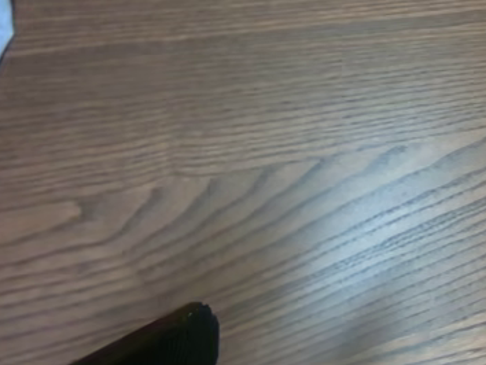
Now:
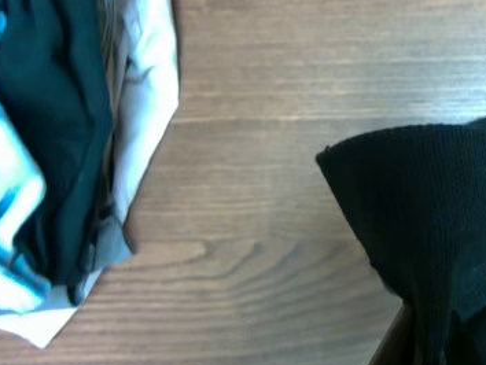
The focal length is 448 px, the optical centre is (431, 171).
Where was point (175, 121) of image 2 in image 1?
[9, 55]
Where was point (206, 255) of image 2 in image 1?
[82, 217]
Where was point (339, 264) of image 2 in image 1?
[267, 194]
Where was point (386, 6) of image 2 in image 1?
out of view
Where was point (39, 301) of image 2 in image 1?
out of view
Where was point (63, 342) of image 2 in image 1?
out of view
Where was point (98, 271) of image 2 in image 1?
out of view
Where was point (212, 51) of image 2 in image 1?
out of view
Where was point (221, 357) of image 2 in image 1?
hidden
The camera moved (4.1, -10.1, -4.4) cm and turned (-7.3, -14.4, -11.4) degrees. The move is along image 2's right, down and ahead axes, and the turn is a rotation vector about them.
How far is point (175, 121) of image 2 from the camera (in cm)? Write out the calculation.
In image 1: (9, 55)
Lens distortion: too large to triangulate
Depth: about 32.7 cm
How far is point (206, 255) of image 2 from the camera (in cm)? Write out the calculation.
In image 1: (82, 217)
Lens distortion: too large to triangulate
Depth: about 32.2 cm
